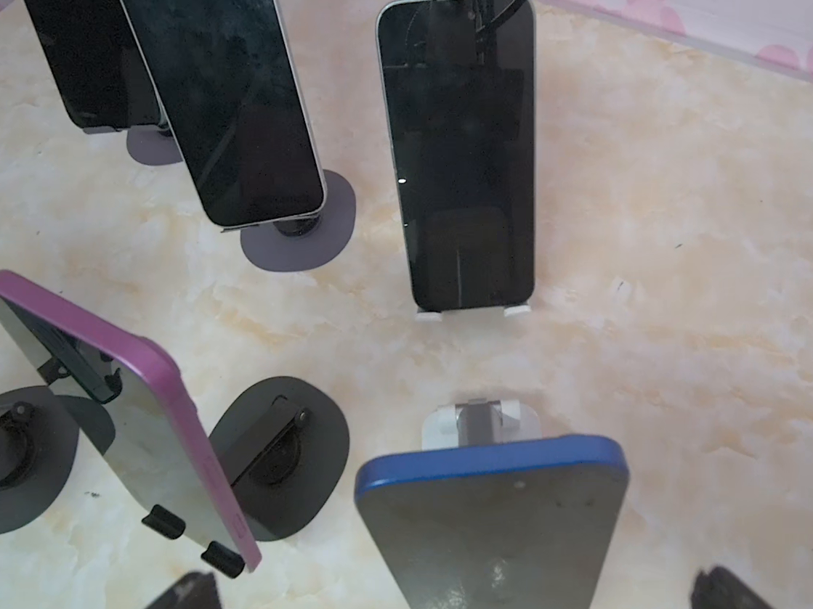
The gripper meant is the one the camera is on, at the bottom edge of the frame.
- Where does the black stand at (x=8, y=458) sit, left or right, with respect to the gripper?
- Left
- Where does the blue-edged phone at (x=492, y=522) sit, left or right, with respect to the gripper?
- Right
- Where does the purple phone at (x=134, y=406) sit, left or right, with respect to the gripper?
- Left
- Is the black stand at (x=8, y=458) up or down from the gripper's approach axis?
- Down
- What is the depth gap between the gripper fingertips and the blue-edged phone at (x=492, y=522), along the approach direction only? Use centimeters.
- 3.7 cm
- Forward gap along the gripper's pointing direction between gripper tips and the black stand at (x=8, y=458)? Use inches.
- 6.2 in
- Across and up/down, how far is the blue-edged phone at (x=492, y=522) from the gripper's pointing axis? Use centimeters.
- 1.1 cm to the right, then 2.1 cm down
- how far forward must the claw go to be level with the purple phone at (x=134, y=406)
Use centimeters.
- 5.7 cm
